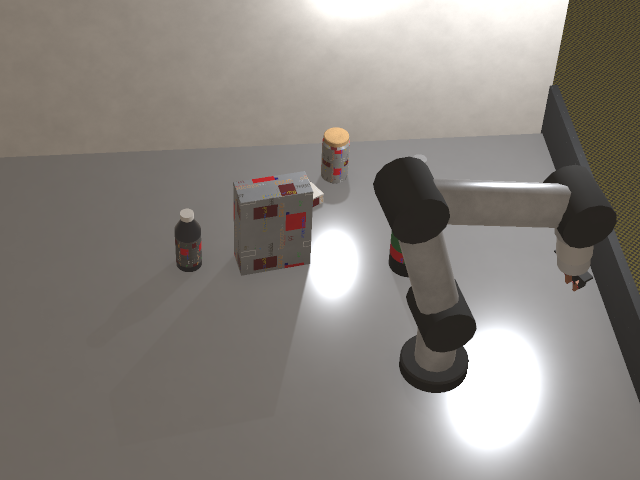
4.6 ft: is the bottle at [188, 242] farther than that from the camera? Yes or no?

yes

the jar at [335, 155] further than 20 ft from cam
Yes or no?

no

Give the depth of point [426, 309] relative to the camera. I need it in feet.

about 8.6 ft

What's the distance from my viewpoint to the box at [272, 222]? I need it in feet.

about 9.5 ft

